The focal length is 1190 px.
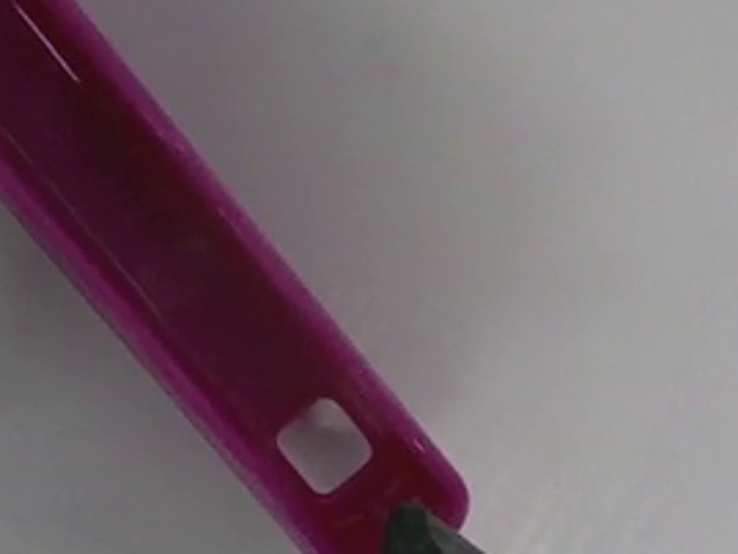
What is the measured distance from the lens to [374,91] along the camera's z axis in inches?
6.37

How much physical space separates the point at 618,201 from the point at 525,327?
0.02 m

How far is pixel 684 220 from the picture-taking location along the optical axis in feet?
0.58

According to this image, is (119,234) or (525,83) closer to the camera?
(119,234)

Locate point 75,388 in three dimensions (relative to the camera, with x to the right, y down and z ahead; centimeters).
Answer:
(-4.0, 1.5, 15.5)

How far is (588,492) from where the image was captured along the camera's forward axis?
179mm

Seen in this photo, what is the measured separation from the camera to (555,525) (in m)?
0.18

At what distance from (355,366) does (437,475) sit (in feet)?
0.06

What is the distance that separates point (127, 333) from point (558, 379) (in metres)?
0.07

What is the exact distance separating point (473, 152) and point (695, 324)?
0.04 metres

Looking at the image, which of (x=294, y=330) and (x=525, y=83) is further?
(x=525, y=83)

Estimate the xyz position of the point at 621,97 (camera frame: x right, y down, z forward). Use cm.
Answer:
(3.3, -2.4, 17.2)

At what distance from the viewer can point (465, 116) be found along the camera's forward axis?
166mm

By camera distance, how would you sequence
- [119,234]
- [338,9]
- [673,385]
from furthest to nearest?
[673,385] → [338,9] → [119,234]

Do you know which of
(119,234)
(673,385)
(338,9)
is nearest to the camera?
(119,234)

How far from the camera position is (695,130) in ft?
0.58

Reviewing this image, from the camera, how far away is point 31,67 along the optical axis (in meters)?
0.13

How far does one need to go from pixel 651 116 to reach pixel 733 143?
0.01m

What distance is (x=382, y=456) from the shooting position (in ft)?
0.50

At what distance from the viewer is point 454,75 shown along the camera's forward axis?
16.5 cm

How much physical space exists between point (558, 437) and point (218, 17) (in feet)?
0.25

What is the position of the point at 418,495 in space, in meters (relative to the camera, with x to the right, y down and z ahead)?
(0.006, 0.029, 0.156)
